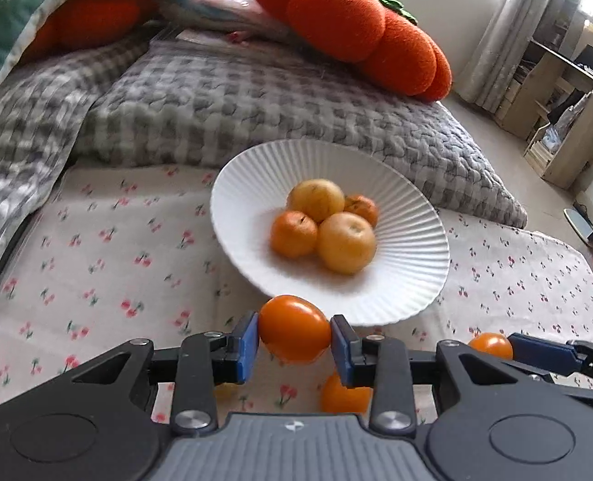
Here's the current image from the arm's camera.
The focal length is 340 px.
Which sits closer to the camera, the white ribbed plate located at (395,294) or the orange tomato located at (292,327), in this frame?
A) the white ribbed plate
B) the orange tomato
B) the orange tomato

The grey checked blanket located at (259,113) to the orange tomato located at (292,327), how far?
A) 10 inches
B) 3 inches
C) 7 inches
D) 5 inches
A) 10 inches

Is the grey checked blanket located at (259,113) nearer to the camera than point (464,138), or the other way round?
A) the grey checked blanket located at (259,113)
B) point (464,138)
A) the grey checked blanket located at (259,113)

